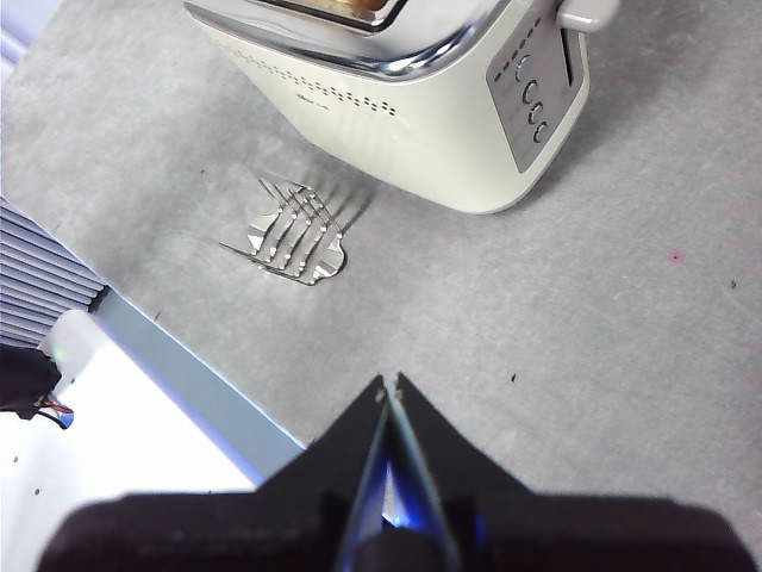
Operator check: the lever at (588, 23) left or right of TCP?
right
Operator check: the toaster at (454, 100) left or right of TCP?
right
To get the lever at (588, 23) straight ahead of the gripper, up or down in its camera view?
up
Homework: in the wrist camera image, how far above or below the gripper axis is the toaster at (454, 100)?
6.0 centimeters up
